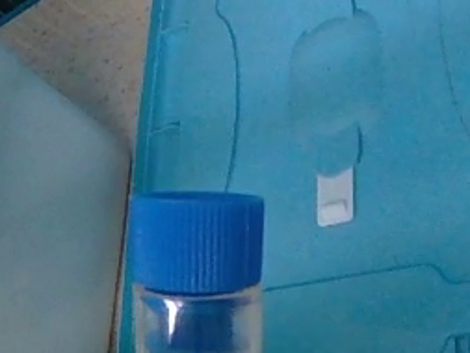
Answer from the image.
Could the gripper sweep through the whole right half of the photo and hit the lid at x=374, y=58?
Yes.
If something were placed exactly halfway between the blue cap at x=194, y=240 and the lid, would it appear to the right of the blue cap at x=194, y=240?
Yes.
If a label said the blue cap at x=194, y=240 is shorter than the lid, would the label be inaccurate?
No.
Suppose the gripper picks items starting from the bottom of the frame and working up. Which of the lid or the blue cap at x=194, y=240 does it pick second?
The lid.
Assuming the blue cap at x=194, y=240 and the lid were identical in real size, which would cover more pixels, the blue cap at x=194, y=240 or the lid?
The blue cap.
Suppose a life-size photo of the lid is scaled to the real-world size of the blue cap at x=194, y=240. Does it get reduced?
Yes.
